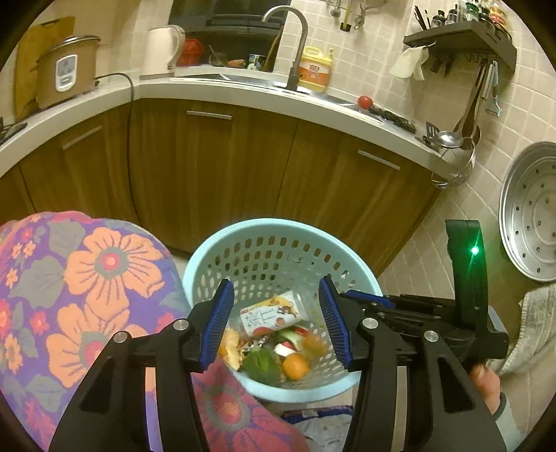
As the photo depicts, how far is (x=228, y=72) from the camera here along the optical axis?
2.818ft

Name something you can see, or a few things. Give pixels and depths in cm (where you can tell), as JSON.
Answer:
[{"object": "crumpled plastic bag", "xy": [323, 428]}, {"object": "pale-blue perforated wastebasket", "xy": [208, 257], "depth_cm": 27.7}, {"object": "printed drink can", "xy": [274, 315], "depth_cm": 36.4}, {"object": "wood cabinet doors", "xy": [215, 167], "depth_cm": 63.6}, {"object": "orange fruit", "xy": [295, 367], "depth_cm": 33.5}]

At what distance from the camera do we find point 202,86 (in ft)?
1.509

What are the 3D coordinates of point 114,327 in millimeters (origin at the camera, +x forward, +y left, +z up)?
(122, 132, -78)

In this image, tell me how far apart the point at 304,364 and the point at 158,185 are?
29.57 inches

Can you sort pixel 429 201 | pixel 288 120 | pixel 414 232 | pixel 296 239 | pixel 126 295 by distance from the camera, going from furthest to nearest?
pixel 414 232
pixel 429 201
pixel 288 120
pixel 296 239
pixel 126 295

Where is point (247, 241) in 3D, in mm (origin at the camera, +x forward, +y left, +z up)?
(341, 48, -18)

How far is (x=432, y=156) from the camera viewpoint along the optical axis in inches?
18.62

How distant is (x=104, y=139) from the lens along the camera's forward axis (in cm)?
41.6

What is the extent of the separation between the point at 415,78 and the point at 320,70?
0.441 meters

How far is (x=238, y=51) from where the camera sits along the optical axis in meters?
0.829

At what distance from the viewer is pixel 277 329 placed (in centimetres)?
36.6

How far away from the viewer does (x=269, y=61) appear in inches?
32.62

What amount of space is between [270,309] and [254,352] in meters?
0.091

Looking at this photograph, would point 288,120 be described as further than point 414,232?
No

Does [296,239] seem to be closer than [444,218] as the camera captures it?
Yes

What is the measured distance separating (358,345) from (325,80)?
1.066 meters

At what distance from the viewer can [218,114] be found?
1.692 feet
